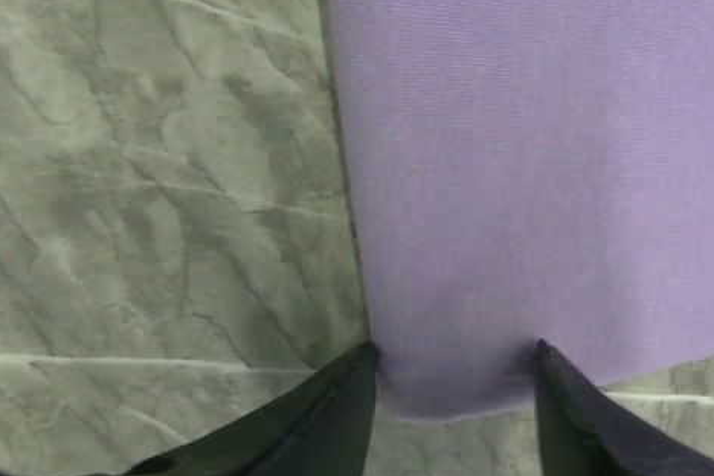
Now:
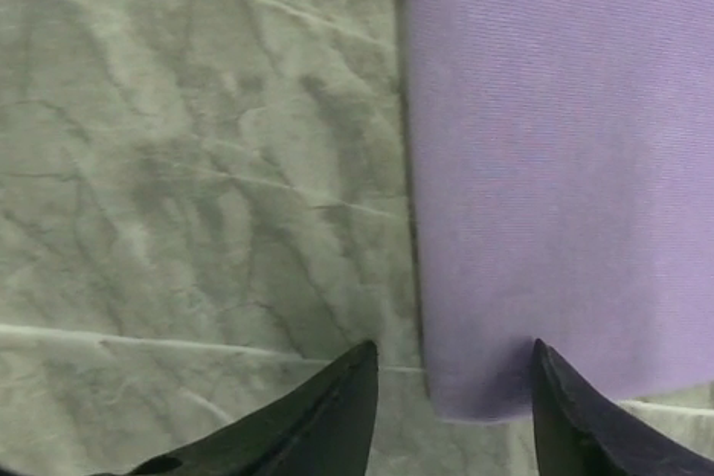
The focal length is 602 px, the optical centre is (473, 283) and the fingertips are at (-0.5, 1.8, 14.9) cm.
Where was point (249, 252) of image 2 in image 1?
[183, 262]
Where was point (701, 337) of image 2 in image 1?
[657, 324]
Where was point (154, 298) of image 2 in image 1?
[85, 314]
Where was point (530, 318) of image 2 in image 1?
[481, 313]
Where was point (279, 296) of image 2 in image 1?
[219, 306]
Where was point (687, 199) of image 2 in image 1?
[633, 186]
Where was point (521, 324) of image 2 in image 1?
[472, 320]
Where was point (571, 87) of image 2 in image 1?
[507, 79]
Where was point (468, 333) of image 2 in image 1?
[418, 332]
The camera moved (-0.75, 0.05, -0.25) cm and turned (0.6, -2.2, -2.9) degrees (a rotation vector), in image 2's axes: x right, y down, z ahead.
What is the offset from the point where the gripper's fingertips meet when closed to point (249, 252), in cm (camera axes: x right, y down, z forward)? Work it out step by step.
In image 1: (183, 262)
Lens distortion: small
Without the rotation = (183, 262) rotated by (-0.6, 2.2, 2.9) degrees = (212, 255)
Parallax in x = 212 - 249 = -37 px
Pixels from centre = 212 - 473 = -261 px
Depth = (focal length * move right - pixels from centre * move ahead) / parallax = (602 * (-0.75) - (-261) * (-0.25)) / (-37) = (-451.5 - 65.25) / (-37) = -516.75 / (-37) = 14.0 cm
Right of the camera = (x - centre x) * depth / focal length = (249 - 473) * 14.0 / 602 = -5.2 cm
Down from the camera = (y - centre y) * depth / focal length = (252 - 283) * 14.0 / 602 = -0.7 cm
From the fingertips = (right, down, depth) - fingertips = (-5.2, -0.7, 14.0) - (-0.5, 1.8, 14.9) = (-4.7, -2.5, -0.9) cm
Is that point where the fingertips would close? no
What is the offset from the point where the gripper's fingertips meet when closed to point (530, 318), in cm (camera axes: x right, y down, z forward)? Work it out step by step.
In image 1: (481, 313)
Lens distortion: small
Without the rotation = (481, 313) rotated by (-0.6, 2.2, 2.9) degrees = (502, 320)
Parallax in x = 502 - 530 = -28 px
Pixels from centre = 502 - 473 = 29 px
Depth = (focal length * move right - pixels from centre * move ahead) / parallax = (602 * (-0.75) - 29 * (-0.25)) / (-28) = (-451.5 - (-7.25)) / (-28) = -444.25 / (-28) = 15.9 cm
Right of the camera = (x - centre x) * depth / focal length = (530 - 473) * 15.9 / 602 = 1.5 cm
Down from the camera = (y - centre y) * depth / focal length = (318 - 283) * 15.9 / 602 = 0.9 cm
From the fingertips = (right, down, depth) - fingertips = (1.5, 0.9, 15.9) - (-0.5, 1.8, 14.9) = (2.0, -0.9, 1.0) cm
Is that point where the fingertips would close? maybe
